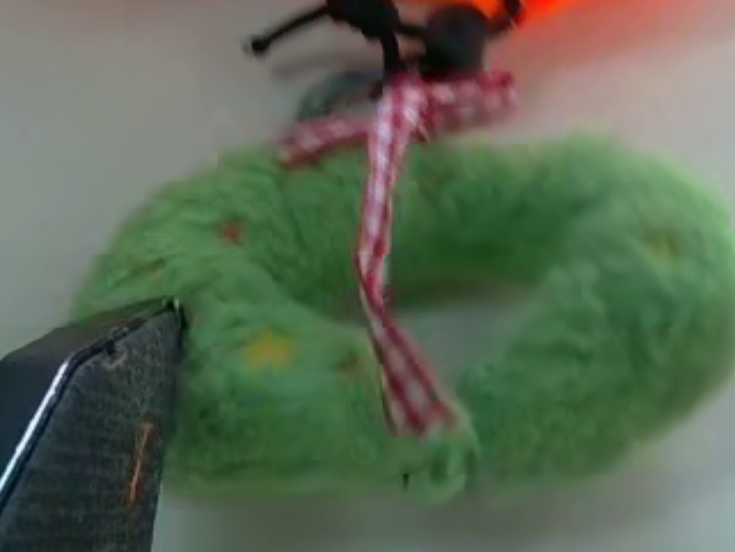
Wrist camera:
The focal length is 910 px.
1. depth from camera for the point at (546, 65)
Around 14.7 cm
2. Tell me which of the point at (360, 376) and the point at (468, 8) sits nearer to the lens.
The point at (360, 376)
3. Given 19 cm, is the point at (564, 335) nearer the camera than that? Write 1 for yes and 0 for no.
1
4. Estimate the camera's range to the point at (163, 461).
Around 10.1 cm
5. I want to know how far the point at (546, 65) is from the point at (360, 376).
Around 7.2 cm
